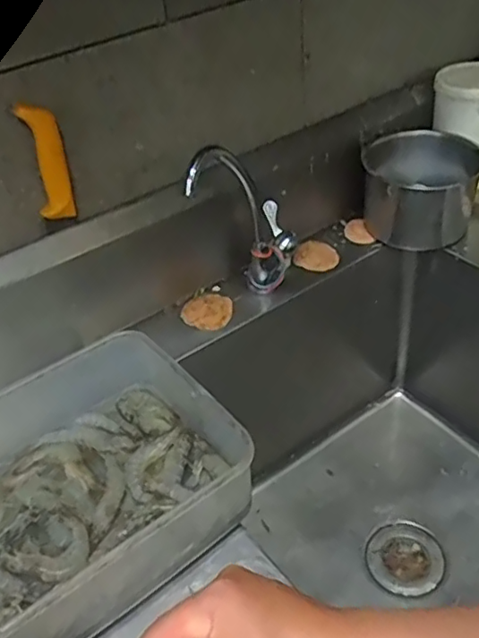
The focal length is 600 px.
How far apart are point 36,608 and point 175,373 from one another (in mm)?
257

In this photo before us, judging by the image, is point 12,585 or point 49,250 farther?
point 49,250

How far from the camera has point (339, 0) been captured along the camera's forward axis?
0.880 metres

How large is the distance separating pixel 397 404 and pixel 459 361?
0.632 feet

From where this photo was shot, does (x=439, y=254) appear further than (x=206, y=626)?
Yes

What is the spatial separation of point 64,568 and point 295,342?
508mm

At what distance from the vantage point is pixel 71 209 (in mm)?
727

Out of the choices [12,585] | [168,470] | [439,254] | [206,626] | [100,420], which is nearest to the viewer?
[206,626]

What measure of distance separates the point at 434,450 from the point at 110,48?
2.605ft

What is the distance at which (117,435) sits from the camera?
665 mm

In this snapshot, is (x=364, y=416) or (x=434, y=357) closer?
(x=434, y=357)

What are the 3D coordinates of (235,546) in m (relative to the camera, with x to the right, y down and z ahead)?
(-0.004, 0.220, 0.577)

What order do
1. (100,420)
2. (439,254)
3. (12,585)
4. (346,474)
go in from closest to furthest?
(12,585) < (100,420) < (439,254) < (346,474)

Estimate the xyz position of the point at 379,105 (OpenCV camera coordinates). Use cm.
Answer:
(22.6, -34.5, 98.4)

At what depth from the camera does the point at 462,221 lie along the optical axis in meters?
0.911

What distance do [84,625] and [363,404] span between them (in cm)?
70.9

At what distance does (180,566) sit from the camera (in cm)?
54.5

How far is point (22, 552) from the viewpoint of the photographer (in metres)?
0.558

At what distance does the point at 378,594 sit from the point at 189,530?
0.468 metres

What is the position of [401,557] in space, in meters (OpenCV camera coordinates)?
(0.244, 0.359, 0.900)

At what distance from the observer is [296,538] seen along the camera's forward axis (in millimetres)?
943

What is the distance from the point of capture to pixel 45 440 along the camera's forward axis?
0.672 meters

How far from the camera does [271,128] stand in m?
0.887
